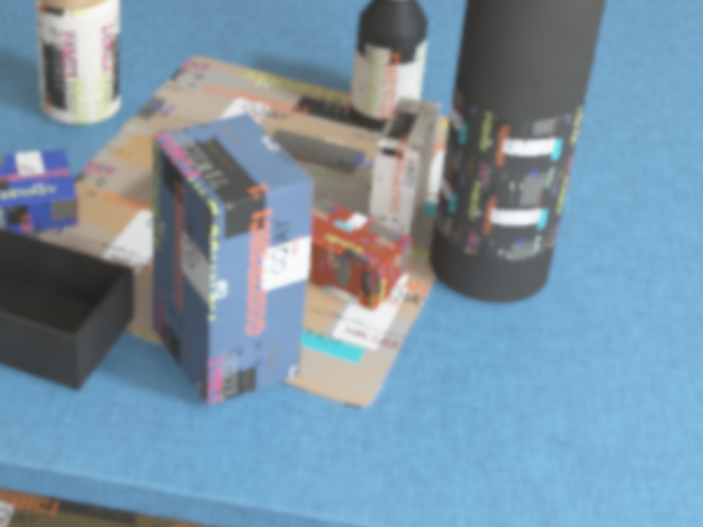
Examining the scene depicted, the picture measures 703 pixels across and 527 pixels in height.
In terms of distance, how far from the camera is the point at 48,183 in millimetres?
1023

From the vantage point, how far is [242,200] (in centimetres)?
80.2

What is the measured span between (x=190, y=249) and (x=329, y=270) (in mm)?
164

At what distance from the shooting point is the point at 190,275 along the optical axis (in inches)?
33.60

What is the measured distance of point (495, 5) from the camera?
86.6cm

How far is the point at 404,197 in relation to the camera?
1014 mm

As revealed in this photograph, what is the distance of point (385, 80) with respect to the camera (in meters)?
1.13

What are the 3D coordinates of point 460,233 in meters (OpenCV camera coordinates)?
(0.076, -0.022, 0.976)

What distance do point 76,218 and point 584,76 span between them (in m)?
0.39

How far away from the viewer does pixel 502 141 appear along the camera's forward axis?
0.92 m

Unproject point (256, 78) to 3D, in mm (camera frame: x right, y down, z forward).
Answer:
(-85, -166, 1222)

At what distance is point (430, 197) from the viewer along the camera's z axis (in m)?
1.10

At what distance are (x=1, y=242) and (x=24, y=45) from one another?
1.148 feet

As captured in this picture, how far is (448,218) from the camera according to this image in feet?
3.22

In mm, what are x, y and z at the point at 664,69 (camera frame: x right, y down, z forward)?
(287, -180, 1294)
